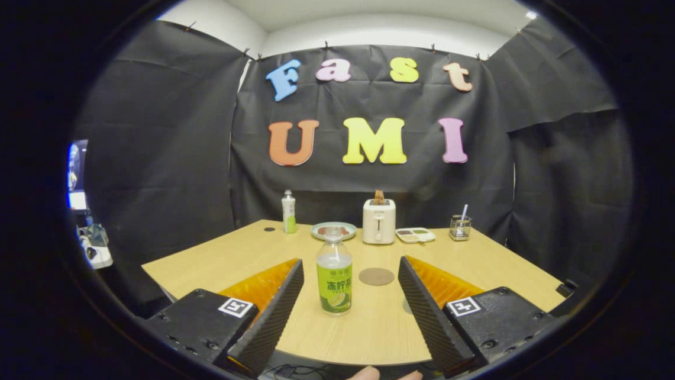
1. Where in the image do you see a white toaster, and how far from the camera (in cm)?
(378,221), 65.7 cm
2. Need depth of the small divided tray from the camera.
Its depth is about 70.5 cm.
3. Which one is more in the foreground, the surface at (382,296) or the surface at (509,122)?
The surface at (382,296) sits closer.
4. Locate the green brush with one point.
I can't answer that: there isn't a green brush in the photo.
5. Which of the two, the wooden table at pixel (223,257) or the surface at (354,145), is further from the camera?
The surface at (354,145).
